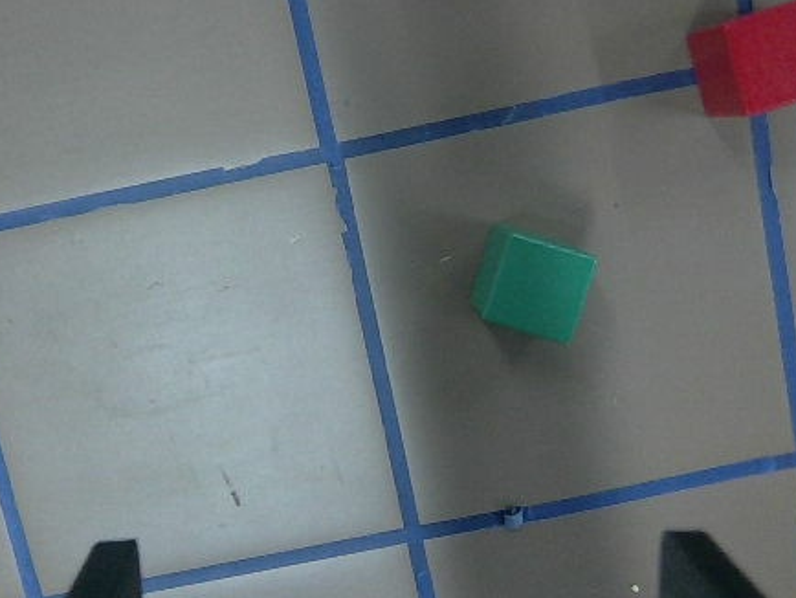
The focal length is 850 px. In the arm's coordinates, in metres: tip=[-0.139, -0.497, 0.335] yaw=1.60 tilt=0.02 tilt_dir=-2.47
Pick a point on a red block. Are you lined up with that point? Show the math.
Red block: at (765, 61)
Where the gripper would land: (359, 289)
Error right in the picture: about 0.207 m
Error up in the picture: about 0.120 m
Picture right, in the arm's axes = (cos(yaw), sin(yaw)) = (cos(1.60), sin(1.60)) = (-0.029, 1.000)
Picture up, in the arm's axes = (-sin(yaw), cos(yaw)) = (-1.000, -0.029)
Move = error right * picture right + error up * picture up = 0.207 * (-0.029, 1.000) + 0.120 * (-1.000, -0.029) = (-0.126, 0.204) m
Target = tip + move = (-0.139, -0.497) + (-0.126, 0.204) = (-0.265, -0.293) m
Distance to move = sqrt((-0.126)^2 + 0.204^2) = 0.240 m
Lined up (within 0.02 m)? 0.240 >= 0.02, so no
